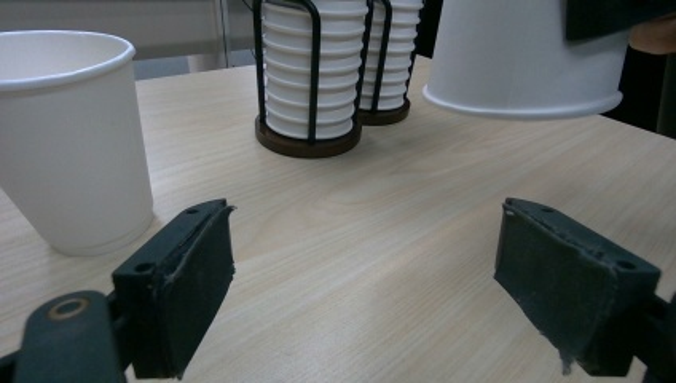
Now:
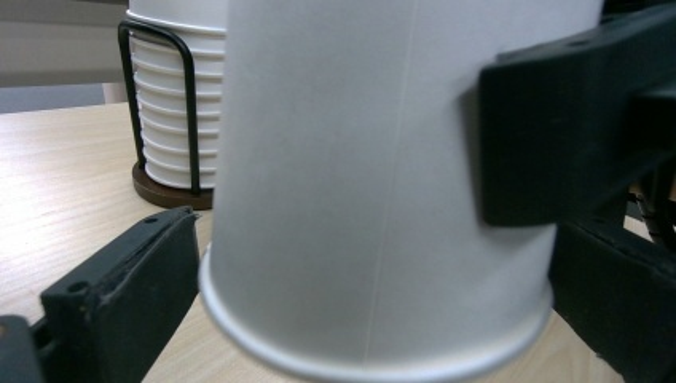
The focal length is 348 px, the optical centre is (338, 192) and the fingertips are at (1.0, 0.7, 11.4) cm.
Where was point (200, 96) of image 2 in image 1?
[323, 54]
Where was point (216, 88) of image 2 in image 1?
[336, 46]
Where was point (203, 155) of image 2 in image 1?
[321, 108]
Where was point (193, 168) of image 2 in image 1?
[311, 120]
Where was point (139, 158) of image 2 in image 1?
[260, 113]
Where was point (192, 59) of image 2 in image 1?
[319, 20]
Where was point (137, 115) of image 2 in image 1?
[262, 74]
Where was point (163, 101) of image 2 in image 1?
[289, 59]
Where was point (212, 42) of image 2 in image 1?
[334, 3]
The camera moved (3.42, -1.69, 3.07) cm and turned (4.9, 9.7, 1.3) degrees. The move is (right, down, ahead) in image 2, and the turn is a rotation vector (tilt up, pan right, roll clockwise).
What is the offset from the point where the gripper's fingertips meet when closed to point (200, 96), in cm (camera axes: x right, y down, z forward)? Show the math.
Same point in image 1: (323, 54)
Lens distortion: small
Without the rotation = (323, 54) rotated by (-4.9, -9.7, -1.3) degrees = (261, 86)
Shift in x = 261 - 200 = 61 px
Pixels from centre = 261 - 338 = -77 px
Depth = (focal length * move right - pixels from centre * move ahead) / shift = (348 * 3.42 - (-77) * 3.07) / 61 = (1190.16 - (-236.39)) / 61 = 1426.55 / 61 = 23.4 cm
Right of the camera = (x - centre x) * depth / focal length = (200 - 338) * 23.4 / 348 = -9.3 cm
Down from the camera = (y - centre y) * depth / focal length = (96 - 192) * 23.4 / 348 = -6.5 cm
Offset = (right, down, depth) - fingertips = (-9.3, -6.5, 23.4) - (1.0, 0.7, 11.4) = (-10.3, -7.2, 12.0) cm
Would the fingertips close on that exact spot? no
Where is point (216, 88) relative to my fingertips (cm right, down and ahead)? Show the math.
Same point in image 1: (336, 46)
Lens distortion: small
Without the rotation = (336, 46) rotated by (-4.9, -9.7, -1.3) degrees = (274, 79)
Shift in x = 274 - 216 = 58 px
Pixels from centre = 274 - 338 = -64 px
Depth = (focal length * move right - pixels from centre * move ahead) / shift = (348 * 3.42 - (-64) * 3.07) / 58 = (1190.16 - (-196.48)) / 58 = 1386.64 / 58 = 23.9 cm
Right of the camera = (x - centre x) * depth / focal length = (216 - 338) * 23.9 / 348 = -8.4 cm
Down from the camera = (y - centre y) * depth / focal length = (88 - 192) * 23.9 / 348 = -7.1 cm
Offset = (right, down, depth) - fingertips = (-8.4, -7.1, 23.9) - (1.0, 0.7, 11.4) = (-9.4, -7.8, 12.5) cm
Would the fingertips close on that exact spot? no
